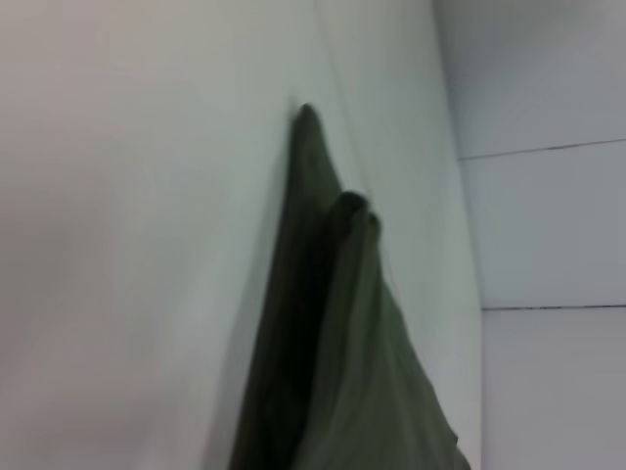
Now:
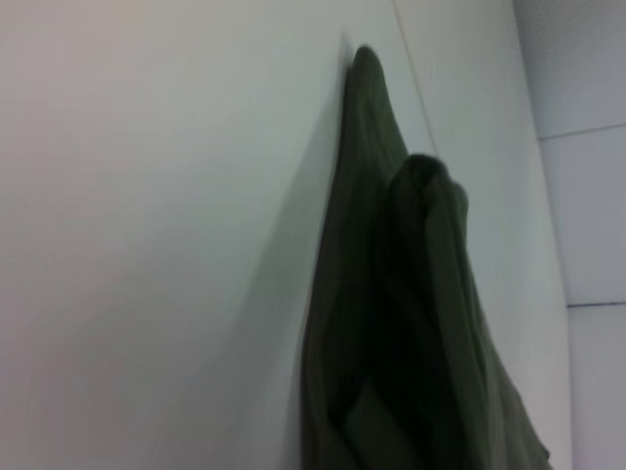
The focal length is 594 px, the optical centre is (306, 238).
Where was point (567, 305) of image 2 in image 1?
[482, 308]
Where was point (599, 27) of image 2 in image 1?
[513, 63]
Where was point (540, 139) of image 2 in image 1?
[460, 159]
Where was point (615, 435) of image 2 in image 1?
[520, 427]
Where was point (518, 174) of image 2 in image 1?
[438, 193]
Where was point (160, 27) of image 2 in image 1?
[167, 115]
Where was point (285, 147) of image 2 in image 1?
[247, 190]
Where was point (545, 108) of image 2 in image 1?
[465, 131]
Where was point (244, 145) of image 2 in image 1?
[219, 192]
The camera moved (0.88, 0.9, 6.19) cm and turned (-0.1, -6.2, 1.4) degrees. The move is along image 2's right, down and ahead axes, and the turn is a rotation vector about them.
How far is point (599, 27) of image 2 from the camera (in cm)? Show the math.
In image 1: (513, 63)
Lens distortion: small
With the camera's turn undone = (513, 63) rotated by (0.1, 6.2, -1.4) degrees = (584, 48)
Disparity in y = 48 - 27 = 21 px
Pixels from centre = 48 - 238 = -190 px
Depth = (focal length * move down - pixels from centre * move ahead) / disparity = (594 * 0.9 - (-190) * 6.19) / 21 = (534.6 - (-1176.1)) / 21 = 1710.7 / 21 = 81.5 cm
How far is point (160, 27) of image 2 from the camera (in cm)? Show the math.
In image 1: (167, 115)
Lens distortion: small
With the camera's turn undone = (167, 115) rotated by (0.1, 6.2, -1.4) degrees = (230, 119)
Disparity in y = 119 - 27 = 92 px
Pixels from centre = 119 - 238 = -119 px
Depth = (focal length * move down - pixels from centre * move ahead) / disparity = (594 * 0.9 - (-119) * 6.19) / 92 = (534.6 - (-736.61)) / 92 = 1271.21 / 92 = 13.8 cm
